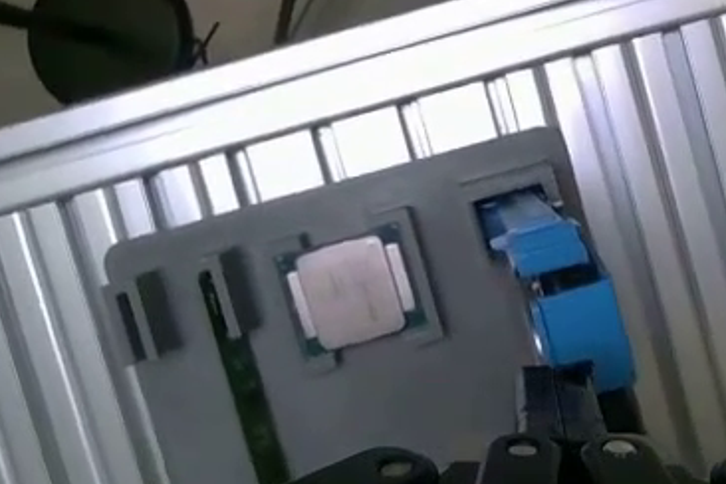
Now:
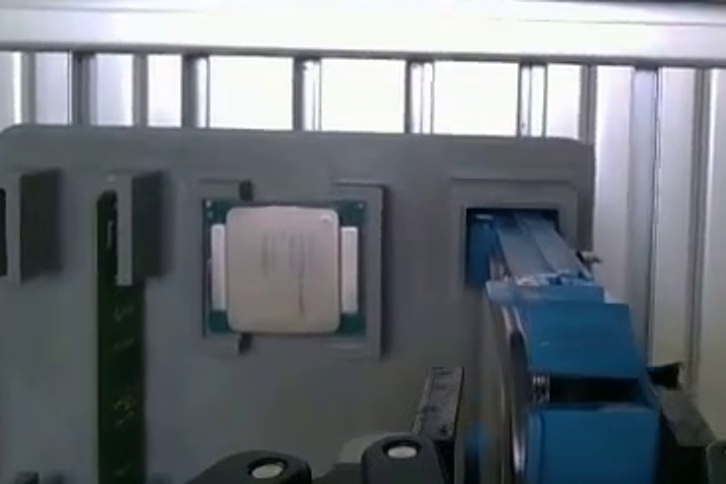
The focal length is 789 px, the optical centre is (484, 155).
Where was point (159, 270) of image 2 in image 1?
[257, 321]
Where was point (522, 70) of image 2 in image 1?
[487, 85]
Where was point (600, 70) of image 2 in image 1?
[546, 67]
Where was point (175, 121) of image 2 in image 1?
[234, 205]
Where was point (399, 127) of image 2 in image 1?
[406, 158]
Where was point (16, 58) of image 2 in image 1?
[100, 193]
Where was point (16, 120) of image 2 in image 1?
[114, 240]
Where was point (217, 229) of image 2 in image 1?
[291, 276]
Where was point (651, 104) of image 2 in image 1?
[594, 80]
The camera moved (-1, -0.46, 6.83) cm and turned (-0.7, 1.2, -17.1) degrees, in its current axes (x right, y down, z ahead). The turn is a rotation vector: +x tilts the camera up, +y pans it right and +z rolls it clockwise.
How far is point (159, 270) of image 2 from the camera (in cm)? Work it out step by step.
Same point in image 1: (257, 321)
Lens distortion: small
Corrected for the turn = (257, 321) rotated by (0.7, -1.2, 17.1) degrees = (202, 235)
Parallax in x = 202 - 159 = 43 px
Pixels from centre = 202 - 484 = -282 px
Depth = (focal length * move right - pixels from centre * move ahead) / parallax = (789 * (-1) - (-282) * 6.83) / 43 = (-789 - (-1926.06)) / 43 = 1137.06 / 43 = 26.4 cm
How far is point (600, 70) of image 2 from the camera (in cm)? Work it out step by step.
Same point in image 1: (546, 67)
Lens distortion: small
Corrected for the turn = (546, 67) rotated by (0.7, -1.2, 17.1) degrees = (554, 77)
Parallax in x = 554 - 600 = -46 px
Pixels from centre = 554 - 484 = 70 px
Depth = (focal length * move right - pixels from centre * move ahead) / parallax = (789 * (-1) - 70 * 6.83) / (-46) = (-789 - 478.1) / (-46) = -1267.1 / (-46) = 27.5 cm
